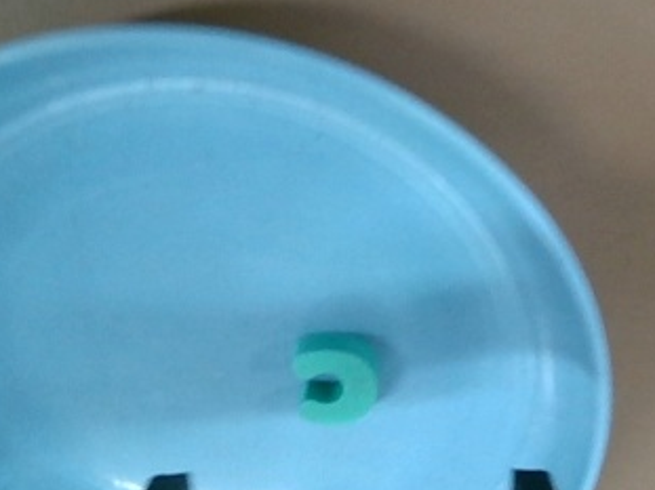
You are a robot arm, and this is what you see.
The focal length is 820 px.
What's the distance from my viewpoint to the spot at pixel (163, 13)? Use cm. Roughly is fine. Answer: It's about 18 cm away.
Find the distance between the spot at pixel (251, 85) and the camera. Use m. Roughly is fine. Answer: The camera is 0.18 m from the spot at pixel (251, 85).
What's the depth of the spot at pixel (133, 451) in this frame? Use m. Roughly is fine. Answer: It's roughly 0.23 m from the lens.
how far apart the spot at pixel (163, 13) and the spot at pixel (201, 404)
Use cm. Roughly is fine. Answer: Estimated: 10 cm.
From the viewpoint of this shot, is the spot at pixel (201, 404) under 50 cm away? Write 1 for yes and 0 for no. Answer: 1
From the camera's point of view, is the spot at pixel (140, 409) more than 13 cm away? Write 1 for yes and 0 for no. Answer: 1
